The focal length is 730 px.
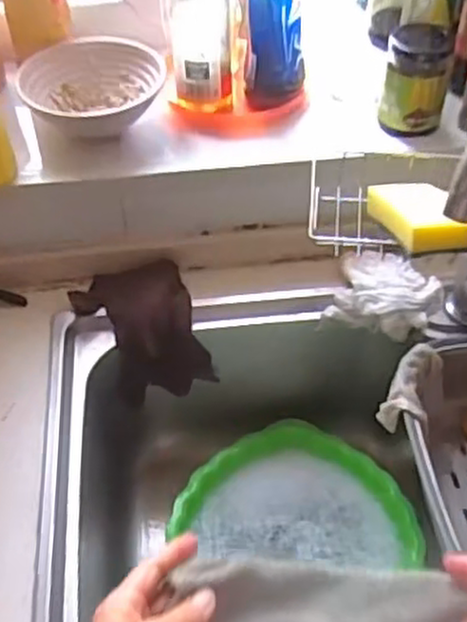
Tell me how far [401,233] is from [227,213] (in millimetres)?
242

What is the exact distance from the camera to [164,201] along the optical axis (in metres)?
0.833

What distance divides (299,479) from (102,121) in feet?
1.494

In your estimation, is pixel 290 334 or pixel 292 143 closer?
pixel 292 143

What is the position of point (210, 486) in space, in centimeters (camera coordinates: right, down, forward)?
(-2.6, 20.0, 81.9)

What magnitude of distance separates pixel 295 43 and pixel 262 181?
146mm

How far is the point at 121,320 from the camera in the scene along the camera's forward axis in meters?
0.788

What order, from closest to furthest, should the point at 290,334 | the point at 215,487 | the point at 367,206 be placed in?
the point at 367,206 → the point at 215,487 → the point at 290,334

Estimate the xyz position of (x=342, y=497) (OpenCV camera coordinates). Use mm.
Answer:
(123, 210, 817)

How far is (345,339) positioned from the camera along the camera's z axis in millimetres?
914

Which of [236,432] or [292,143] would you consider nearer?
[292,143]

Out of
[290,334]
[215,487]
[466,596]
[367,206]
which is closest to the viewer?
[466,596]

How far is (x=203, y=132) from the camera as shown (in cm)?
82.6

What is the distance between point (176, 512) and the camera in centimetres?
79.3

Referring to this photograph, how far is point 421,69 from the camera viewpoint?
769 millimetres

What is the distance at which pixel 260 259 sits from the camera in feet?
2.781

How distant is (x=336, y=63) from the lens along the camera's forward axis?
862 mm

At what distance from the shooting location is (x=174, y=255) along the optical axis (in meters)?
0.851

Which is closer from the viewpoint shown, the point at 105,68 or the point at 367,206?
the point at 367,206

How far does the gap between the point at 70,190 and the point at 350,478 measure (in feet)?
1.468

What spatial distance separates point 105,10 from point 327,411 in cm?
55.8

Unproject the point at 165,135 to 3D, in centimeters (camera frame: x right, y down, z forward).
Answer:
(-7.5, -19.3, 82.7)

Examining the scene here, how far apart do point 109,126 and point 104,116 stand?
12 millimetres
